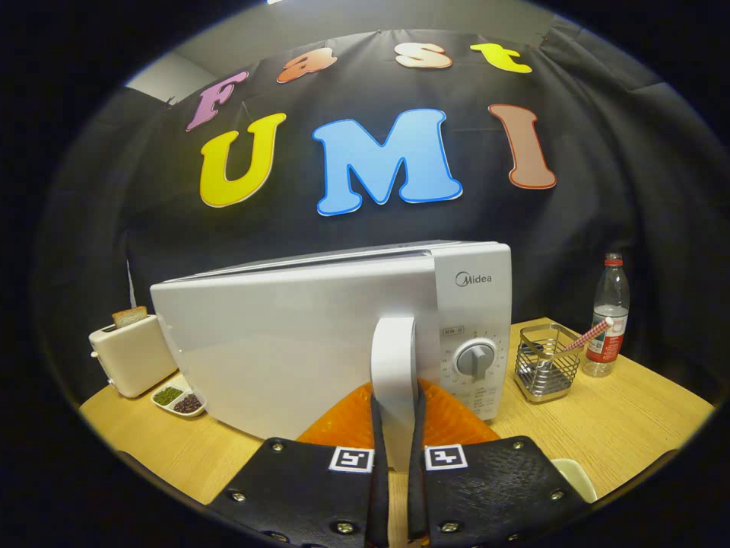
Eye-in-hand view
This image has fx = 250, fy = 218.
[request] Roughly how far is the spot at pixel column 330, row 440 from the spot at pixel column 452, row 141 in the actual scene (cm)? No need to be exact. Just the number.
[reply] 64
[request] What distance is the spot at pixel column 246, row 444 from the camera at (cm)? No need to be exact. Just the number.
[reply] 22
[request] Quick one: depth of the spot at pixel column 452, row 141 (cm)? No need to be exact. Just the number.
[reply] 49
